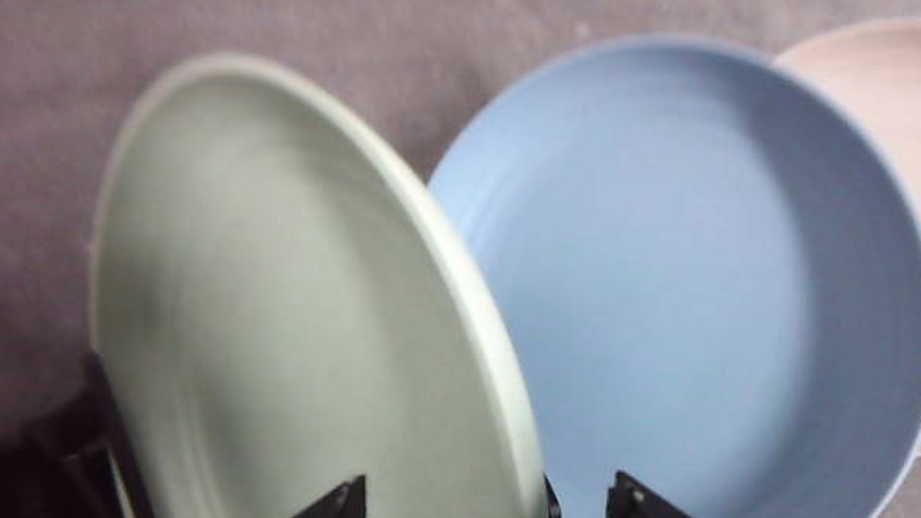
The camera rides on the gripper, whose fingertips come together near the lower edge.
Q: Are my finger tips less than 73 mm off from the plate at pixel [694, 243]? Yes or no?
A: no
